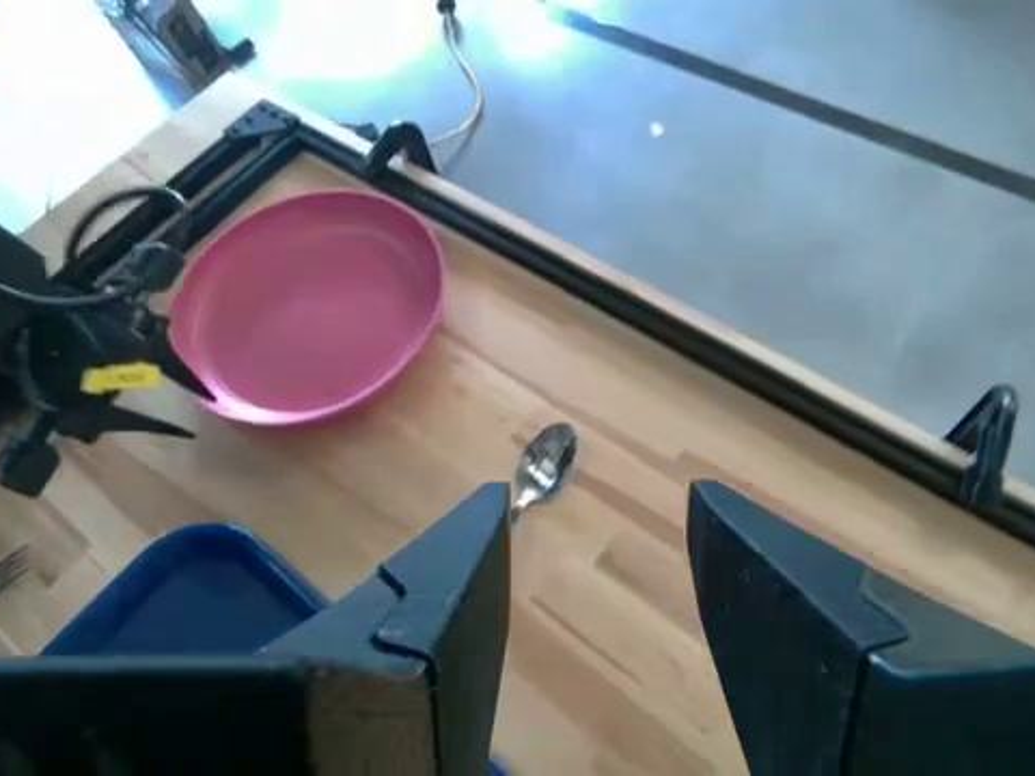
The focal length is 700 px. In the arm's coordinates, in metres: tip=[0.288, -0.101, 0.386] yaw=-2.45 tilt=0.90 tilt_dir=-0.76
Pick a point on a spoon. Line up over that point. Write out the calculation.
Spoon: pixel (550, 453)
Going straight down, the gripper lands at: (650, 728)
Offset right in the image ≈ -0.060 m
Offset up in the image ≈ 0.188 m
Image right, in the arm's axes = (cos(yaw), sin(yaw)) = (cos(-2.45), sin(-2.45)) = (-0.770, -0.638)
Image up, in the arm's axes = (-sin(yaw), cos(yaw)) = (0.638, -0.770)
Move = offset right × image right + offset up × image up = -0.060 × (-0.770, -0.638) + 0.188 × (0.638, -0.770) = (0.166, -0.106) m
New position = tip + move = (0.288, -0.101) + (0.166, -0.106) = (0.454, -0.207) m
Length of the move = √(0.166² + (-0.106)²) = 0.197 m
Lined up before the move (within 0.02 m)? 0.197 ≥ 0.02, so no
